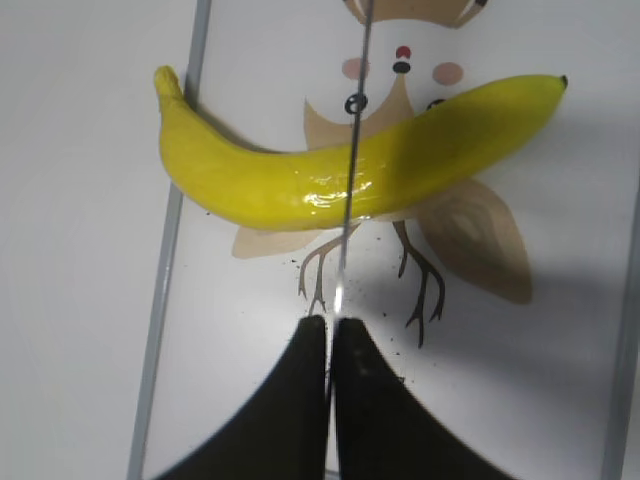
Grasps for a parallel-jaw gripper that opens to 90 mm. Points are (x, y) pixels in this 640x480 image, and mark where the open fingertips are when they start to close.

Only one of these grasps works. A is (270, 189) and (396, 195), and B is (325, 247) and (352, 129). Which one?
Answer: B

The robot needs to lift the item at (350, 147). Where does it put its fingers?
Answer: [[325, 255], [337, 128]]

